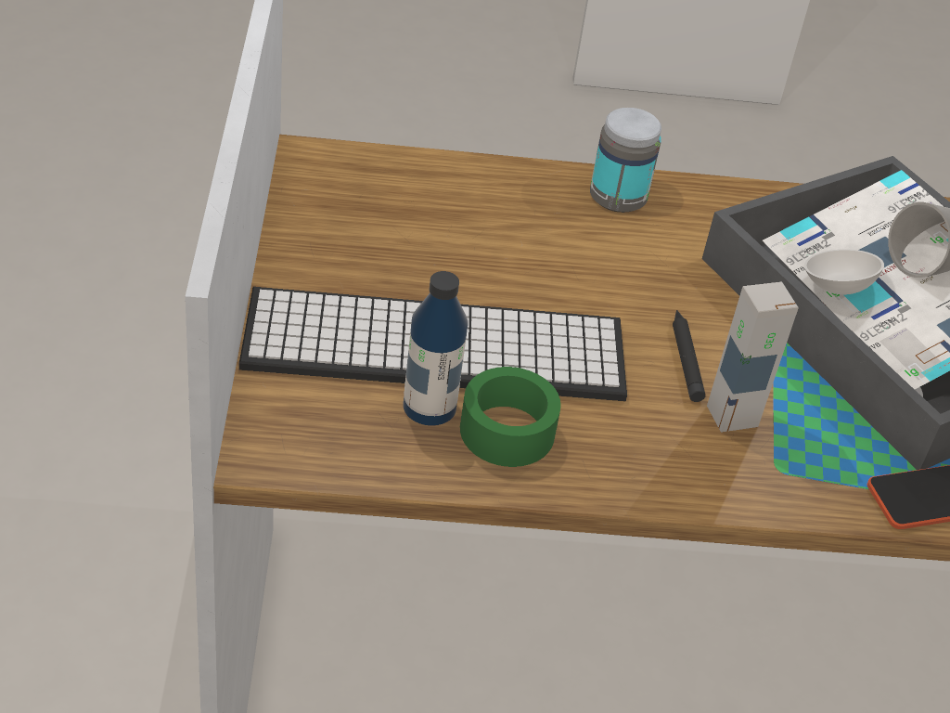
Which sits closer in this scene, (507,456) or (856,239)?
(507,456)

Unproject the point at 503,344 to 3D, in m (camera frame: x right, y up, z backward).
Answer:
(0.032, 0.013, -1.714)

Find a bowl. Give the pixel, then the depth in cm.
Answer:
(843,270), 181.0 cm

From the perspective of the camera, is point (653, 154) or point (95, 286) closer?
point (653, 154)

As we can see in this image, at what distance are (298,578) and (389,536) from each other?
181 millimetres

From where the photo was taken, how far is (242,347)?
65.64 inches

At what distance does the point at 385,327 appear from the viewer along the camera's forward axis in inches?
67.33

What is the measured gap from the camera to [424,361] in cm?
156.6

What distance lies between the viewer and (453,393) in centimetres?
160.8

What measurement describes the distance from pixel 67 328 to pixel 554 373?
147.5 centimetres

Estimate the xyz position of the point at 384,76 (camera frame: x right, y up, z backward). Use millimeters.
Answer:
(-219, 677, -3617)

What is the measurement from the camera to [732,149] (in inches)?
139.72

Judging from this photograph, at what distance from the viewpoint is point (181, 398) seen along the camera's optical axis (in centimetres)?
277.0

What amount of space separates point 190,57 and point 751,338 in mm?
2349

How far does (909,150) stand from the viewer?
11.885ft

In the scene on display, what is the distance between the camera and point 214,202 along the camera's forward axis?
56.91 inches

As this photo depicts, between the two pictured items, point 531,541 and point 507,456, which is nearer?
point 507,456

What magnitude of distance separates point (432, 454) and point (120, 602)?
1027mm
